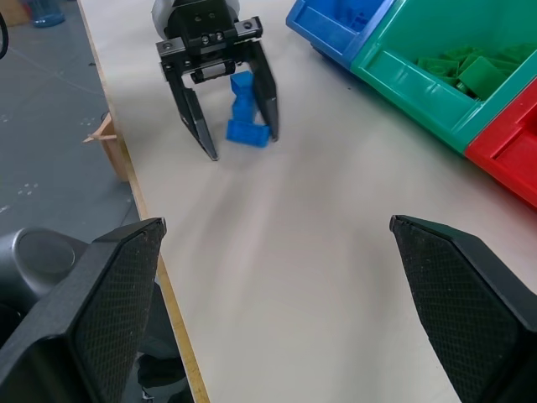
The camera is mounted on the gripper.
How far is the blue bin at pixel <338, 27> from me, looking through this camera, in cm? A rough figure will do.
The blue bin at pixel <338, 27> sits about 28 centimeters away.
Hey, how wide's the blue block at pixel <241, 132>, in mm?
Just about 15 millimeters.
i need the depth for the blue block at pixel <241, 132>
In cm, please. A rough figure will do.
The blue block at pixel <241, 132> sits about 25 centimeters away.
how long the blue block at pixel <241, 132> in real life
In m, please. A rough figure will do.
Around 0.03 meters, longest side.
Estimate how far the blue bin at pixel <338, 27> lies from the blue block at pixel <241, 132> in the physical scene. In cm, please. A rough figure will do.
Best guess: 13 centimeters.
